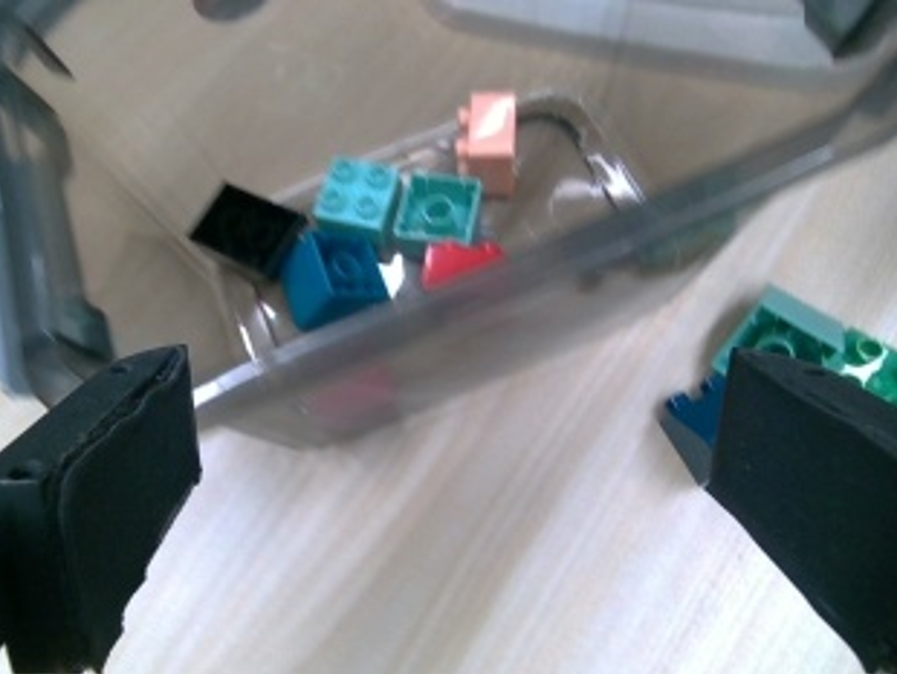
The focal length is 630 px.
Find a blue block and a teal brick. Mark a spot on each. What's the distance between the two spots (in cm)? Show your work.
Blue block: at (334, 279), depth ≈ 26.4 cm
Teal brick: at (438, 206), depth ≈ 27.4 cm
Difference across the image ≈ 5.5 cm
Depth difference = 27.4 − 26.4 = 1.0 cm
Distance = √(difference across the image² + depth difference²) = √(5.5² + 1.0²) = 5.6 cm
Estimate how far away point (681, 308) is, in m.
0.266
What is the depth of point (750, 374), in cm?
8.6
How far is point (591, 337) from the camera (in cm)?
26.7
